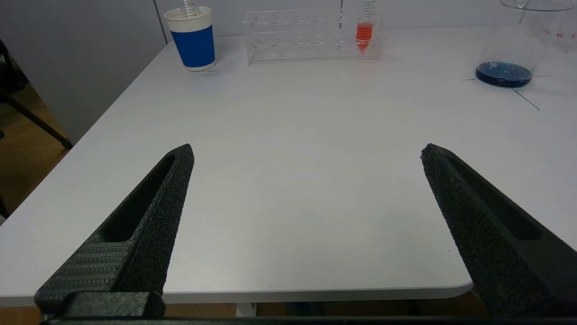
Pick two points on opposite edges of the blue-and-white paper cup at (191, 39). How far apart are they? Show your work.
Physical size ~ 6.7 cm
Edges: (174, 41), (213, 37)
Size in the image = sqrt((213 - 174)**2 + (41 - 37)**2) = 39 px
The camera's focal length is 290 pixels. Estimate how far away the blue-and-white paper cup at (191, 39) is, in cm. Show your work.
Distance from the camera = focal length * physical size / size in the image = 290 * 6.7 / 39 = 49.8 cm
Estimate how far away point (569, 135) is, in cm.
33.4
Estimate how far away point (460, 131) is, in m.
0.350
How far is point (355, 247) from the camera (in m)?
0.241
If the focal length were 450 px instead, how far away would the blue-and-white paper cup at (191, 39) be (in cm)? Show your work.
Distance from the camera = focal length * physical size / size in the image = 450 * 6.7 / 39 = 77.3 cm
